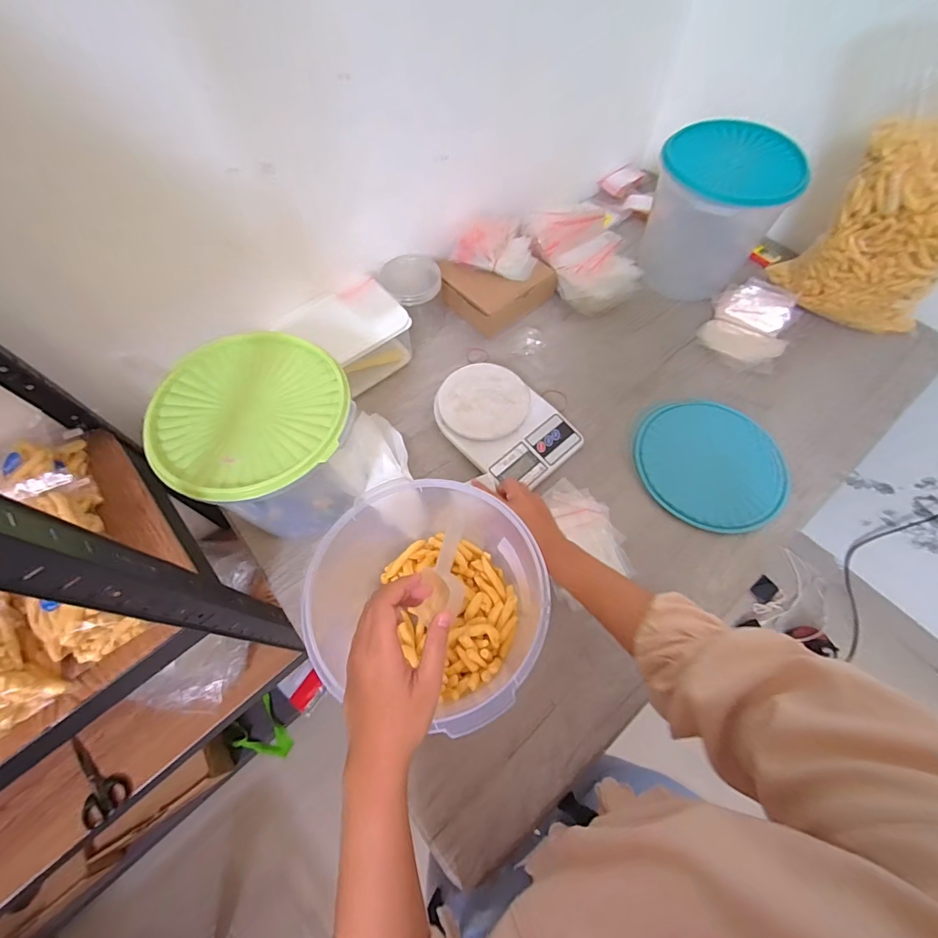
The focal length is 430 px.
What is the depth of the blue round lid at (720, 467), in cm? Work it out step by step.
Edges: (634, 467), (788, 468)
Actual span ≈ 21.9 cm
Span in pixels = √((788 - 634)² + (468 - 467)²) = 154 px
Distance = focal length · actual span / span in pixels = 430 · 21.9 / 154 = 61.1 cm
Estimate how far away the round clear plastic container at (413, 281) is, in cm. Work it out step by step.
Edges: (377, 279), (441, 279)
Actual span ≈ 10.2 cm
Span in pixels = 441 - 377 = 64 px
Distance = focal length · actual span / span in pixels = 430 · 10.2 / 64 = 68.5 cm
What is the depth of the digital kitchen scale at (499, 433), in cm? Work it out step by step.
Edges: (452, 372), (548, 478)
Actual span ≈ 21.2 cm
Span in pixels = √((548 - 452)² + (478 - 372)²) = 143 px
Distance = focal length · actual span / span in pixels = 430 · 21.2 / 143 = 63.7 cm
